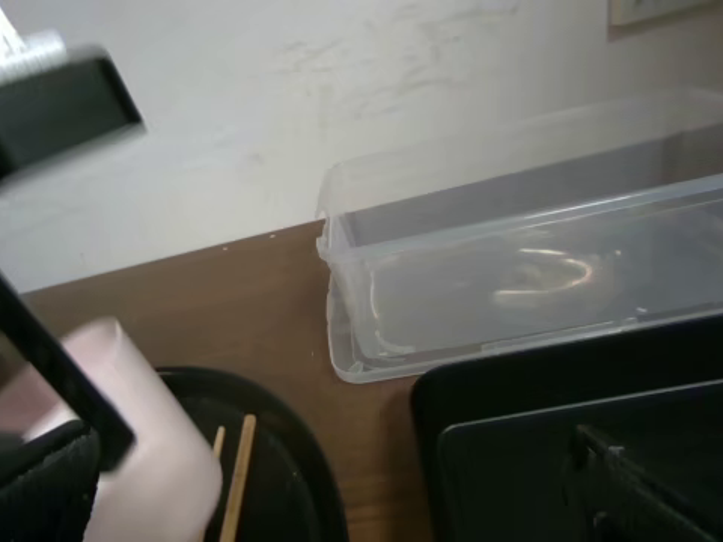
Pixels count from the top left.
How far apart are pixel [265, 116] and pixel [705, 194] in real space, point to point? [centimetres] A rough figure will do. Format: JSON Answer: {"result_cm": 43}
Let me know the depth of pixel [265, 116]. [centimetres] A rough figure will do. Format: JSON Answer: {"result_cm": 56}
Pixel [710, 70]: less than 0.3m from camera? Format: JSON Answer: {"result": false}
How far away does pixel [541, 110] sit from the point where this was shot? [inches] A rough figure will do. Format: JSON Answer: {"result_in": 23}
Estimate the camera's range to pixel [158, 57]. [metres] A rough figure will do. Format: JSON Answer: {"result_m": 0.52}
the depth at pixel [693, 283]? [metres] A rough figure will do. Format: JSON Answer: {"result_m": 0.34}
